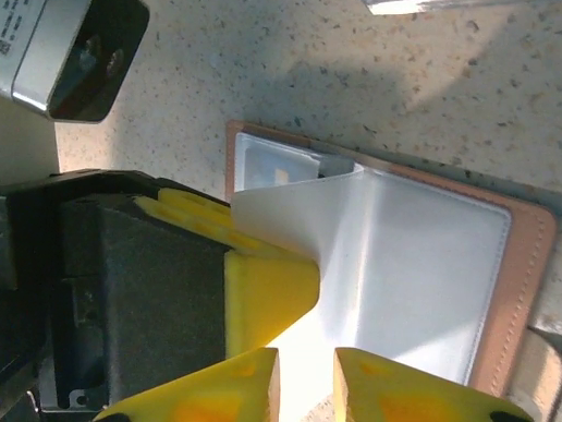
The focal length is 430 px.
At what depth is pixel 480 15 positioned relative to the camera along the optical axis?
126 millimetres

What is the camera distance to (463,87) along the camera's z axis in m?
0.134

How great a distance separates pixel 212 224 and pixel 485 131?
90 millimetres

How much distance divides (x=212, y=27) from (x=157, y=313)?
0.167 meters

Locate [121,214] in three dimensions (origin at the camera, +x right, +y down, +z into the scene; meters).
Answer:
(-0.042, 0.001, 0.113)

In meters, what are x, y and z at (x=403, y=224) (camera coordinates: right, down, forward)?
(0.044, 0.005, 0.150)

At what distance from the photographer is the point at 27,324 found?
115 millimetres

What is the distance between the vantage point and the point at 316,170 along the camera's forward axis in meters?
0.175

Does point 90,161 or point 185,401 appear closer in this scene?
point 185,401

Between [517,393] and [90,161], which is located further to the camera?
[90,161]

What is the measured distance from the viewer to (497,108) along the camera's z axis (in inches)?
5.01

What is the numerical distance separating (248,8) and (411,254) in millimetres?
139

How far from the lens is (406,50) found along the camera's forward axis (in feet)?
0.481

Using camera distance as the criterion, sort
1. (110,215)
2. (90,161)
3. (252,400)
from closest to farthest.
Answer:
(252,400), (110,215), (90,161)

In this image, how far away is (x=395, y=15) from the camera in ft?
0.482

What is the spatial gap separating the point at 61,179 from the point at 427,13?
0.417 feet

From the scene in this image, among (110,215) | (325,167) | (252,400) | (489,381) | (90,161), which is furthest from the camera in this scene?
(90,161)

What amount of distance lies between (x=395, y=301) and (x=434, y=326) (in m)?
0.016

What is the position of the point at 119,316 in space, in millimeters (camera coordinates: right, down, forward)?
(-44, 29, 118)

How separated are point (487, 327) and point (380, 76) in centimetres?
9.5

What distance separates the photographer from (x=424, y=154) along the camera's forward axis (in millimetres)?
149

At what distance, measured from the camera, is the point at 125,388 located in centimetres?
12.1

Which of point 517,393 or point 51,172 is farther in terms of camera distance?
point 51,172
